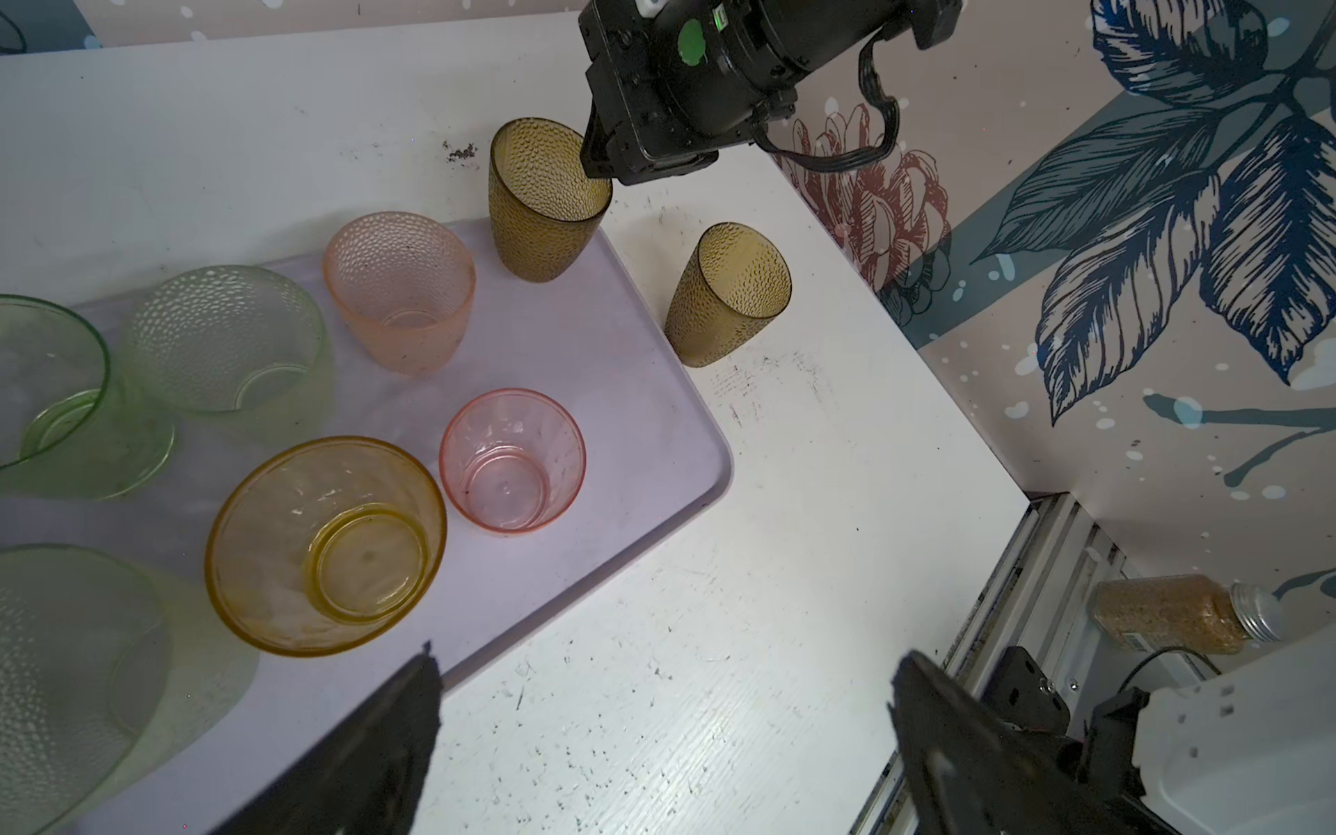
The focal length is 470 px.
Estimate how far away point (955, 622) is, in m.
0.415
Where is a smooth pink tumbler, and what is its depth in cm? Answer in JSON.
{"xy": [512, 444], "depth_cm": 31.6}
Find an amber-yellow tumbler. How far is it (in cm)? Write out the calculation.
Pixel: (550, 172)
Edge pixels: (489, 200), (610, 200)
Apparent size = 610 - 489 = 121 px
Actual size: about 7.5 cm
Distance = focal length * actual size / apparent size = 470 * 7.5 / 121 = 29.1 cm
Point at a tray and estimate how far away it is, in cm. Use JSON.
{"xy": [568, 337], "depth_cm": 37.1}
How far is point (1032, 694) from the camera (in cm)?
40.2
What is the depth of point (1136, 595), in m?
0.446
